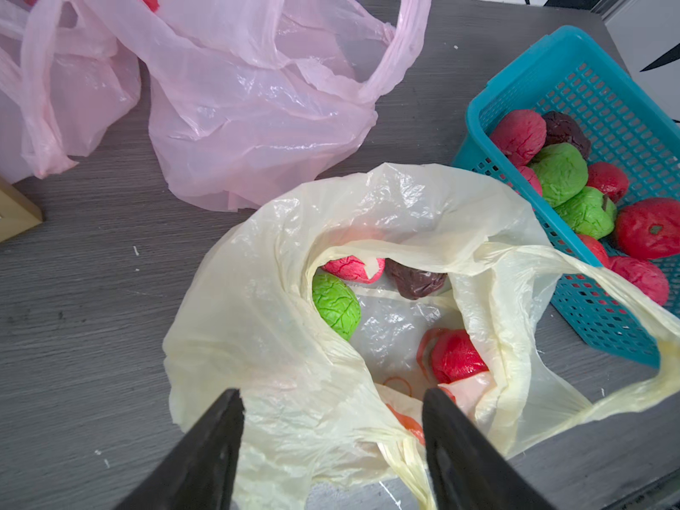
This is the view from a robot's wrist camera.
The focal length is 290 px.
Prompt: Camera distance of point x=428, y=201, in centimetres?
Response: Looks like 21.8cm.

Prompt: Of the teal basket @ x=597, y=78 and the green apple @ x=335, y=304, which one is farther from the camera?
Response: That would be the teal basket.

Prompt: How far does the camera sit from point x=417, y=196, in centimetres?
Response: It's 21.5cm away.

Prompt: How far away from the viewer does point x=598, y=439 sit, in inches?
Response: Roughly 13.7in.

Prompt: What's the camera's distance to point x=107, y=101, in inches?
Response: About 10.0in.

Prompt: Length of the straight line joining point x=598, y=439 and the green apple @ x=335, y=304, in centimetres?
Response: Looks like 35.9cm.

